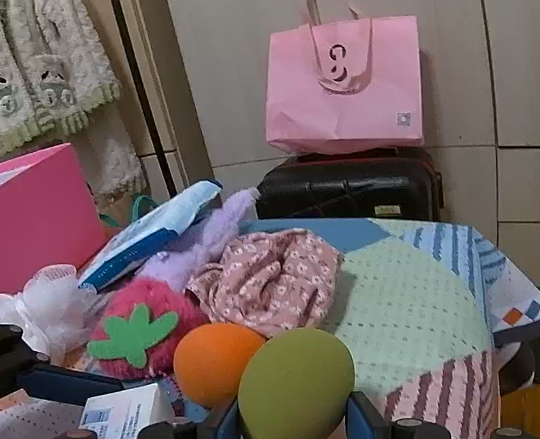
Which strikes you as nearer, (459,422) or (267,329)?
(459,422)

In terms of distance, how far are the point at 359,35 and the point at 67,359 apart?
79.5 centimetres

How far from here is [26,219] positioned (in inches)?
13.78

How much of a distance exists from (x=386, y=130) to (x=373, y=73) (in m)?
0.12

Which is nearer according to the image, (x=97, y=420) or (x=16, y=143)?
(x=97, y=420)

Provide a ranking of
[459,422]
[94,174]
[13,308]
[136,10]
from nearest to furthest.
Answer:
1. [459,422]
2. [13,308]
3. [136,10]
4. [94,174]

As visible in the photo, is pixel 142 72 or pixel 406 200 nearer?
pixel 406 200

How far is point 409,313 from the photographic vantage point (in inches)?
9.69

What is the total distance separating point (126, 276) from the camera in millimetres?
361

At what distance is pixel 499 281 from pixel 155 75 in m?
1.14

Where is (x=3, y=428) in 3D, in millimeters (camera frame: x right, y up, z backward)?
(-168, -120, -223)

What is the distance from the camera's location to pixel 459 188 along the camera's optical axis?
0.99 metres

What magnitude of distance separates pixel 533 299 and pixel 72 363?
1.282ft

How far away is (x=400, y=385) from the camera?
0.20 metres

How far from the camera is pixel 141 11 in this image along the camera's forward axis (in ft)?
3.86

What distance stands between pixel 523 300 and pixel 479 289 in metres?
0.14

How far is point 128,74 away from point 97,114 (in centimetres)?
14.4

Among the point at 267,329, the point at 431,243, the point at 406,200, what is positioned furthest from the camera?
the point at 406,200

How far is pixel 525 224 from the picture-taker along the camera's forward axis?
964 millimetres

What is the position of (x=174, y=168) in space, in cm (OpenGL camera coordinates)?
(-28.7, 15.9, -135.8)

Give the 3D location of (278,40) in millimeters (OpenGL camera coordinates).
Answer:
(15, 386, -924)

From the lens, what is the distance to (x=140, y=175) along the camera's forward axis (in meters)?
1.39

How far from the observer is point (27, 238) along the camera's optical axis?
34.9 cm
